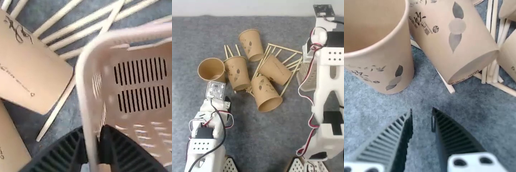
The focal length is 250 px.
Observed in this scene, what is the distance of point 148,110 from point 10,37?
0.141 m

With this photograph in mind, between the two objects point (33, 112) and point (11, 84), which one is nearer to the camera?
point (11, 84)

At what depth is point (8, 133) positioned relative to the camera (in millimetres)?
236

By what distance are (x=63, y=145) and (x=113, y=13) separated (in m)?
0.178

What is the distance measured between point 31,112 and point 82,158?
16.5cm

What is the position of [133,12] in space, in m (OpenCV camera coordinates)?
(0.049, -0.075, 0.255)

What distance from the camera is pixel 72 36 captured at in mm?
262

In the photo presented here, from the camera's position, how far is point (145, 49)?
236mm

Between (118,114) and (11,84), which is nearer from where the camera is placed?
(11,84)

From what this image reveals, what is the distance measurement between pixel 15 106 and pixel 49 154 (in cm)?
17.7

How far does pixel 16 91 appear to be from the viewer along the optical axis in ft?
0.707

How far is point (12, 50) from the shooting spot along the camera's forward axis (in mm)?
207

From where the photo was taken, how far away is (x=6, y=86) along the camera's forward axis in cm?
21.2

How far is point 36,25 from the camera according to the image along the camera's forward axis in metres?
0.266

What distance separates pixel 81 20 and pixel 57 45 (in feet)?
0.117

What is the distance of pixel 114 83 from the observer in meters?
0.245

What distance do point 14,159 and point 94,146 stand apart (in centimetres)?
12.7

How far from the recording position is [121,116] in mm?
246

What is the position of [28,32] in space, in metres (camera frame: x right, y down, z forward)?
(-0.050, -0.047, 0.226)

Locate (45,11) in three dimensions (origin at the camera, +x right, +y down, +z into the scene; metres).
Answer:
(-0.041, -0.076, 0.264)
